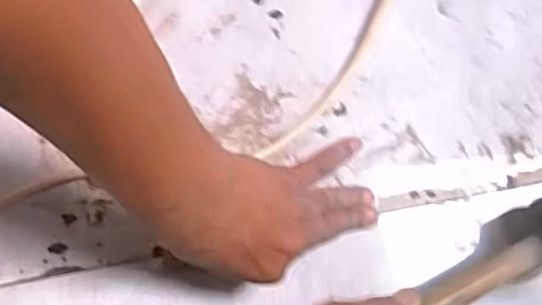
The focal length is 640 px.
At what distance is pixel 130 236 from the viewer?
523 millimetres

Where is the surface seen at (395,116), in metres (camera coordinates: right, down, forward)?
(0.108, -0.031, 0.558)

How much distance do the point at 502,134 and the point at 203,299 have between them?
291 mm

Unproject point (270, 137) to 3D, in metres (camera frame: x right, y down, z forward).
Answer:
(-0.001, -0.013, 0.546)

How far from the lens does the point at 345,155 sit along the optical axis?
0.490 metres

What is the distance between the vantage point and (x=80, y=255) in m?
0.518

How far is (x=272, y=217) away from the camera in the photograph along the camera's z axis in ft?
1.419

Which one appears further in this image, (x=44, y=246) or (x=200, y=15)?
(x=200, y=15)

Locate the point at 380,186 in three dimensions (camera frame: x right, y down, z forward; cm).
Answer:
(9.2, 2.8, 54.3)

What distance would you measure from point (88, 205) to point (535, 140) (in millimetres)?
385

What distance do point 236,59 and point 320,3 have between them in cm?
9.4

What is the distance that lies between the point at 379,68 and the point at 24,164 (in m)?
0.315

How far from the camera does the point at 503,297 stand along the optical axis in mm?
563

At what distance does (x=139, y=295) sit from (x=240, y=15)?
256mm

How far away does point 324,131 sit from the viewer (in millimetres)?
552

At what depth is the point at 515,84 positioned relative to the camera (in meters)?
0.573

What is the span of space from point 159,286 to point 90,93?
0.282 meters

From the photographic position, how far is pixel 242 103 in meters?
0.554

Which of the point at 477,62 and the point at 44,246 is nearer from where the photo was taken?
the point at 44,246

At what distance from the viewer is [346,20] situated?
1.897ft
